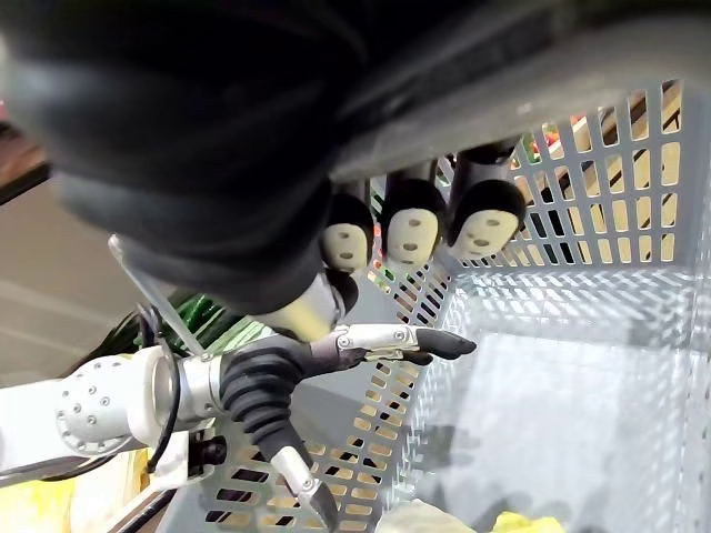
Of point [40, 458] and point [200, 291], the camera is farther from point [40, 458].
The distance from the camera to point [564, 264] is 340 mm.
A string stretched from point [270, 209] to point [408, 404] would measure 346 mm.
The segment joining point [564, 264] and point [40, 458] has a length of 451 mm.
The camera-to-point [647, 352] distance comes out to 287 mm.
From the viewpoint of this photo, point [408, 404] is 365 mm away.
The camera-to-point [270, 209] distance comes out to 64 mm.
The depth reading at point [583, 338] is 317 mm.
